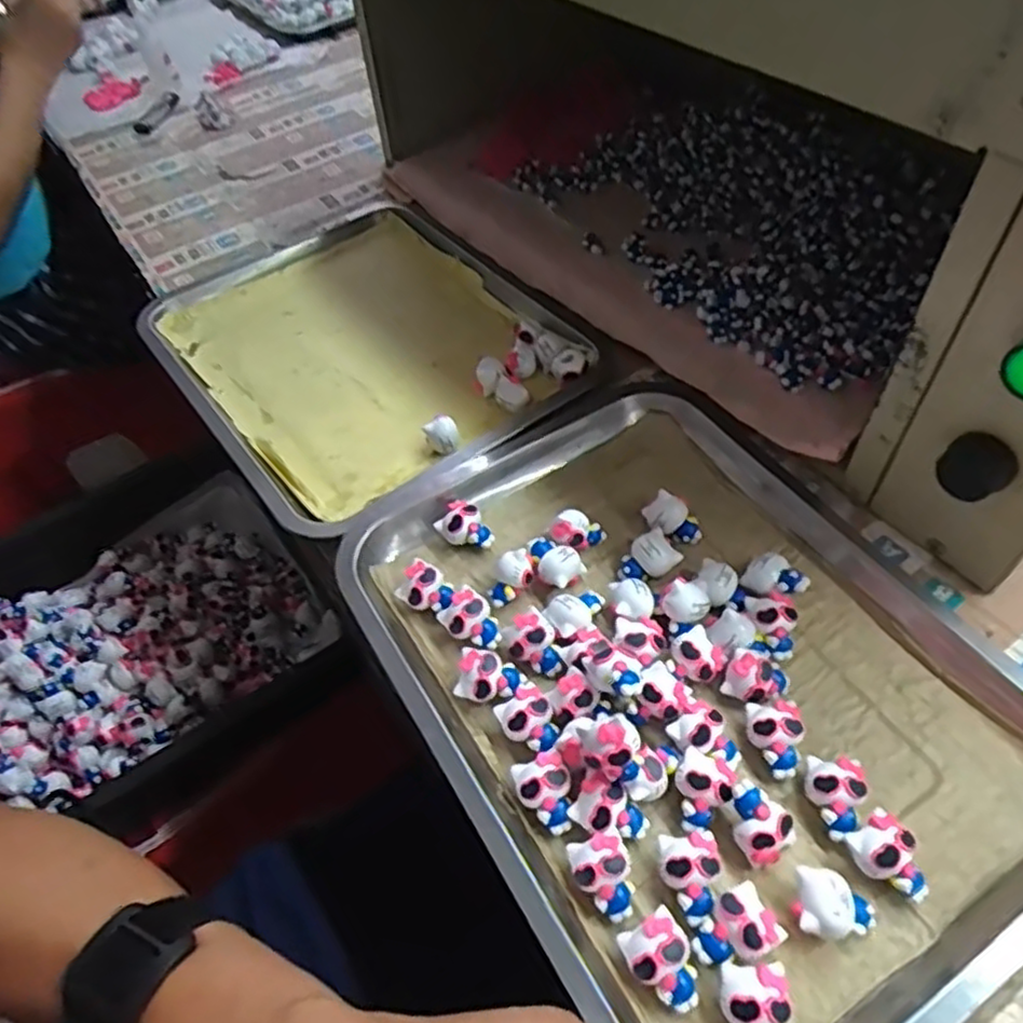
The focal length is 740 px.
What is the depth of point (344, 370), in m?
0.581
